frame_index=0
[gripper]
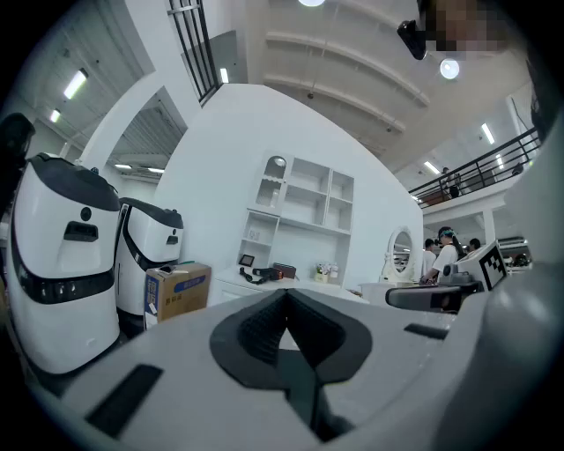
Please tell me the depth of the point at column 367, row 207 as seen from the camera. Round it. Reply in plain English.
155 cm, roughly.
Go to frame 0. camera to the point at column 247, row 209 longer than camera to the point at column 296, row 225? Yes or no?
No.
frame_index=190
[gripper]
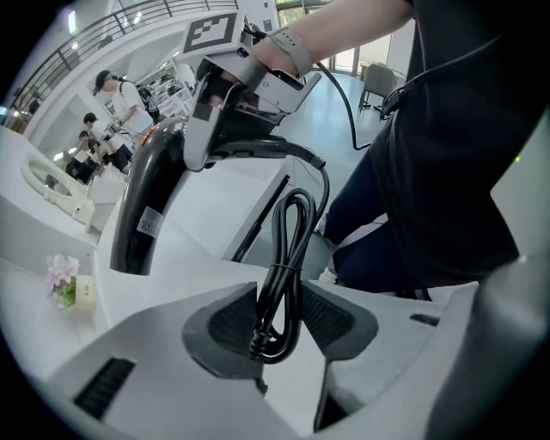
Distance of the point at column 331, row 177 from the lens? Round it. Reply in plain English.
Approximately 128 cm.
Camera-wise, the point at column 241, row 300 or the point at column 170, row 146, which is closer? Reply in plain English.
Looks like the point at column 241, row 300.
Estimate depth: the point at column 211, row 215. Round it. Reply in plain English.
Maybe 37 cm.
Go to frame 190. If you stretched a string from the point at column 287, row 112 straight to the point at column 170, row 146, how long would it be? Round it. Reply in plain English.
Looks like 13 cm.
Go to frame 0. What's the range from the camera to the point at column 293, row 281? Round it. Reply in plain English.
Close to 104 cm.
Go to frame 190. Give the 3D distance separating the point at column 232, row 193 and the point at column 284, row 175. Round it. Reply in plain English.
It comes to 18 cm.
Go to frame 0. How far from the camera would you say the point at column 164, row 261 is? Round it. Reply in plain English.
Approximately 85 cm.
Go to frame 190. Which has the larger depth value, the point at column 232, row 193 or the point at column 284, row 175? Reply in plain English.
Looks like the point at column 232, row 193.
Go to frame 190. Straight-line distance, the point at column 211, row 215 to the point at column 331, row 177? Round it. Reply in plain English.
They're about 128 cm apart.
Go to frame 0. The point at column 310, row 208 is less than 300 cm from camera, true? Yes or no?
Yes.
